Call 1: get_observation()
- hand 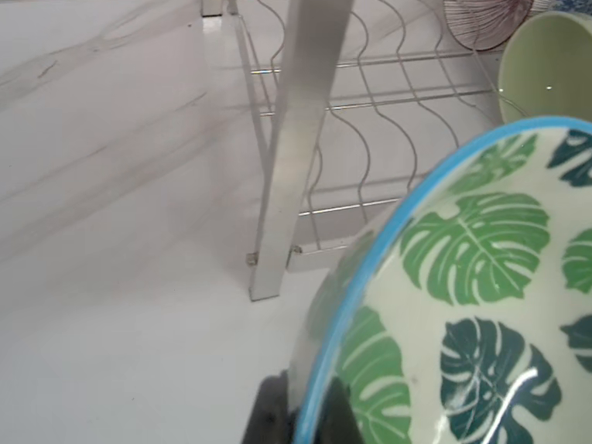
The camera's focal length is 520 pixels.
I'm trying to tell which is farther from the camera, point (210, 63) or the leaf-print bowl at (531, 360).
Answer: point (210, 63)
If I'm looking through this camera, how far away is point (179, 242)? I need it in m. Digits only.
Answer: 0.393
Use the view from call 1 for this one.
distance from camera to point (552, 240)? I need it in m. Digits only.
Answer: 0.143
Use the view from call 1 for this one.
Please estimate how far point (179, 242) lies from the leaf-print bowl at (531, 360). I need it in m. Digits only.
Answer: 0.280
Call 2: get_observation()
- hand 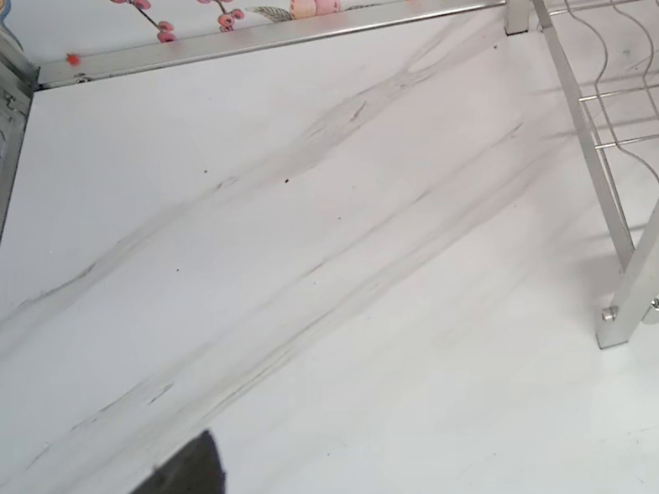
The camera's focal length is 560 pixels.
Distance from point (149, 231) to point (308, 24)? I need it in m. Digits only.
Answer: 0.221
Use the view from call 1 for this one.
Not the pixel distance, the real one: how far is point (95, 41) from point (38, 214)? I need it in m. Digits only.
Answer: 0.163
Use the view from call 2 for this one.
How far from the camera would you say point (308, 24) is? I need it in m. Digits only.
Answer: 0.546
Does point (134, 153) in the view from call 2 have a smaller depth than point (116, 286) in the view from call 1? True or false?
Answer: False.
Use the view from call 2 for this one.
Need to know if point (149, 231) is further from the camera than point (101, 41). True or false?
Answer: False.
